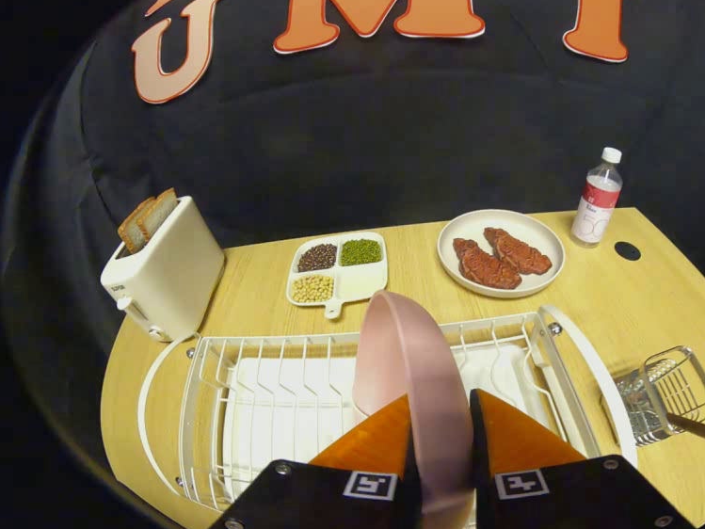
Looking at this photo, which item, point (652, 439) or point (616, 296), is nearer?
point (652, 439)

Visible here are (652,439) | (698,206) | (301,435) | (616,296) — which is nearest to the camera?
(652,439)

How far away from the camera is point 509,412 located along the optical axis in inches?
3.89

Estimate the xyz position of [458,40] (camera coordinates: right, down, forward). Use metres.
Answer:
(0.131, -0.418, 0.347)

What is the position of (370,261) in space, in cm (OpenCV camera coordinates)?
(2.6, -0.6, 46.5)

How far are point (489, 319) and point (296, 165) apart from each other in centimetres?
47.3

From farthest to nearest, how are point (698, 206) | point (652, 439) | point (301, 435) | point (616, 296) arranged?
point (698, 206)
point (616, 296)
point (301, 435)
point (652, 439)

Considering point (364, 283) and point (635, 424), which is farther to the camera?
point (364, 283)

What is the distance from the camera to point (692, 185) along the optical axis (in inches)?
15.25

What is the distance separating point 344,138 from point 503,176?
0.31m

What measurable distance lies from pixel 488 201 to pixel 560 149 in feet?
0.64

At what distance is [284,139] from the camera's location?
526mm

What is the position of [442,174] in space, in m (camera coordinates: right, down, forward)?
(0.162, -0.196, 0.540)

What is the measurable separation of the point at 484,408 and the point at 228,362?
0.34 m

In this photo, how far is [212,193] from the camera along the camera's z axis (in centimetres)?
63.1

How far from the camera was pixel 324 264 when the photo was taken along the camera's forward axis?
1.579 ft

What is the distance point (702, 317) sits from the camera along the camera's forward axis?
21.5 cm

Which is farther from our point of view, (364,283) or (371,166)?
(371,166)

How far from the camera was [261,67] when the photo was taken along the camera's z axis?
0.42m

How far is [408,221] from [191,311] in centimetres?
45.4

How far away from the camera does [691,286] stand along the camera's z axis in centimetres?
26.1

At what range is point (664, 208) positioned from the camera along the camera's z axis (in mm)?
462

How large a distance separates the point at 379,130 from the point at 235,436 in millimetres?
561
